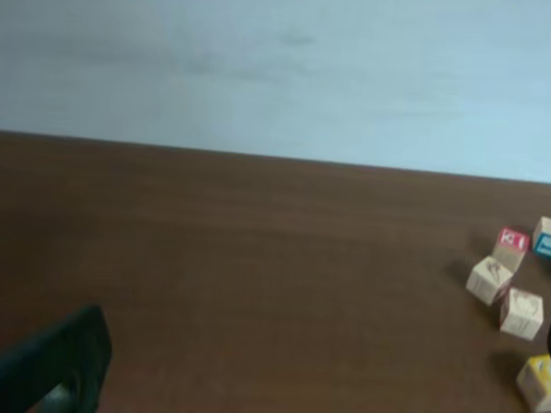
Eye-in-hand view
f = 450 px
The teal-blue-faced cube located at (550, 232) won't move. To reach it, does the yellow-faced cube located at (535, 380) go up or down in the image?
up
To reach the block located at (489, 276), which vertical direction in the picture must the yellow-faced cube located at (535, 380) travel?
up
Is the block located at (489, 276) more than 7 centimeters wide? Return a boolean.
False
